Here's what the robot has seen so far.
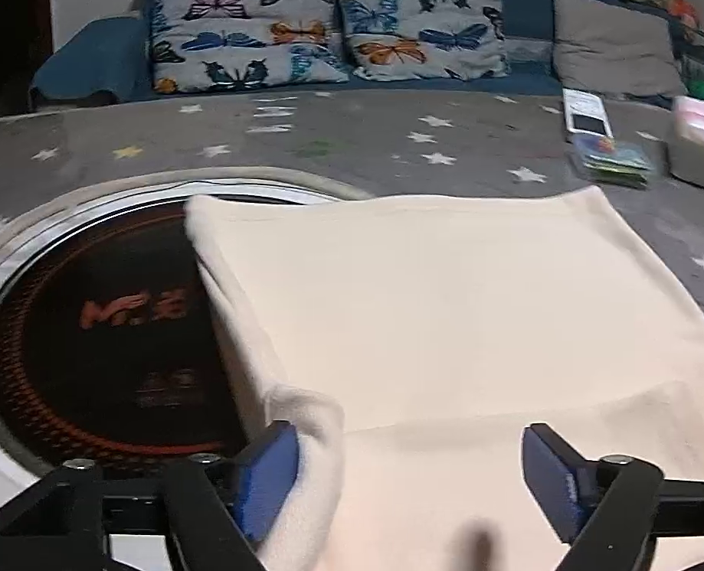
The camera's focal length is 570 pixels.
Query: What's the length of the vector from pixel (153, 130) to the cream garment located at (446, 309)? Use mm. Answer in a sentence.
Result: That's roughly 324 mm.
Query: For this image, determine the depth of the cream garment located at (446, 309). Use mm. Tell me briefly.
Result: 271 mm, roughly.
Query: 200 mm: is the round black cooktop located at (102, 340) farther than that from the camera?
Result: yes
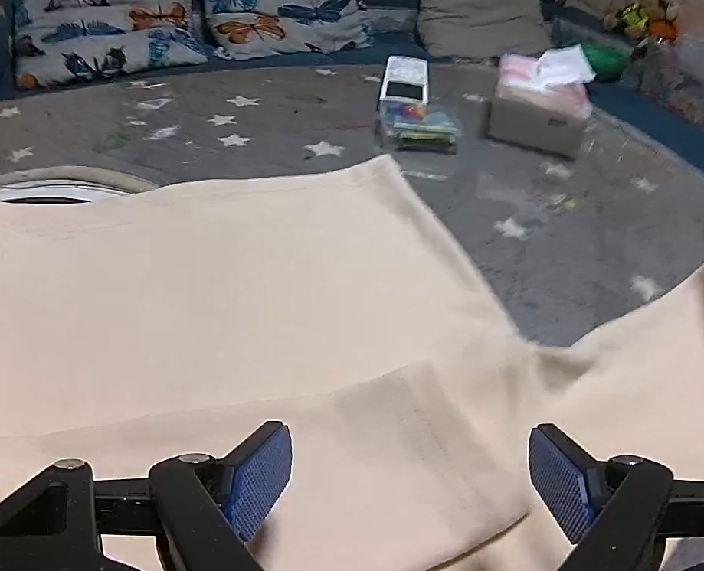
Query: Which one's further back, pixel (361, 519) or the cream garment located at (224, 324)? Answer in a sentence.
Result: The farther one is the cream garment located at (224, 324).
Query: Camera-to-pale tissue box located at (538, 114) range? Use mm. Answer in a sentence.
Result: That's 451 mm.
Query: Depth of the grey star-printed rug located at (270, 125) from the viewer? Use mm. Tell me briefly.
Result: Roughly 448 mm.
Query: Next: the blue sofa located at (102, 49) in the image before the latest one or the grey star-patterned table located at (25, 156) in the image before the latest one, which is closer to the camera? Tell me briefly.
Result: The grey star-patterned table, I think.
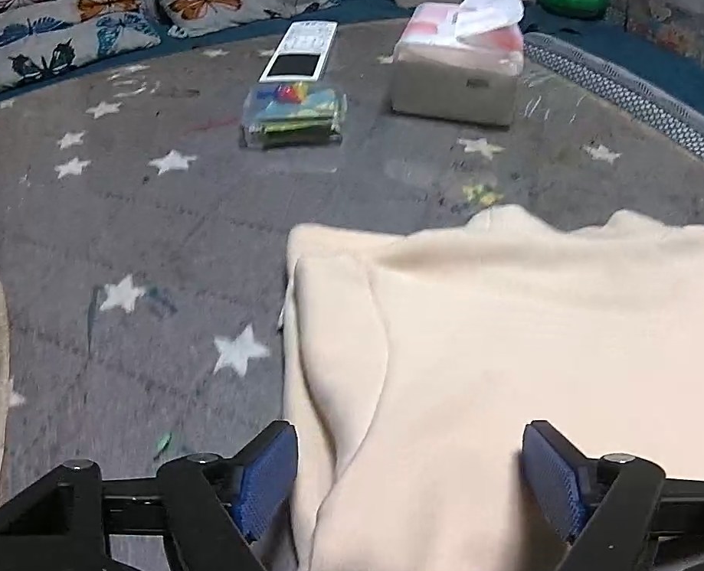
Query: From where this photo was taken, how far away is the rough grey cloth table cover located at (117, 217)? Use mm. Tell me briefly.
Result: Around 286 mm.
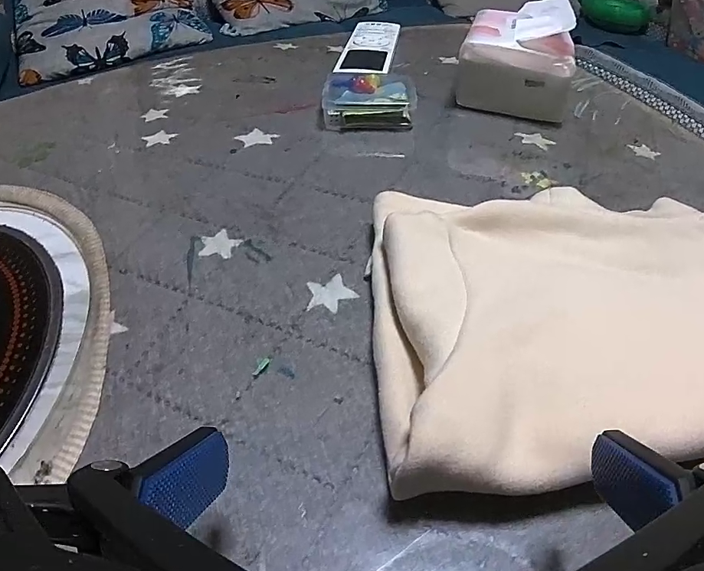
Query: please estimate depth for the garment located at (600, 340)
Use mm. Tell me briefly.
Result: Close to 193 mm.
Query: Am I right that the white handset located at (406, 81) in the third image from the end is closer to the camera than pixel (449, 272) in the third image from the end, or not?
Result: no
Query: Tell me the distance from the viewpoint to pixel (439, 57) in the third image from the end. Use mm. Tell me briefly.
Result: Approximately 1961 mm.
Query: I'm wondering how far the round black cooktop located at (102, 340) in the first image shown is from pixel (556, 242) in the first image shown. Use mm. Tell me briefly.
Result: About 257 mm, straight-line.
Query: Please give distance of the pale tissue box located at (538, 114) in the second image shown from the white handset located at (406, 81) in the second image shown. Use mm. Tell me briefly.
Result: Estimated: 150 mm.
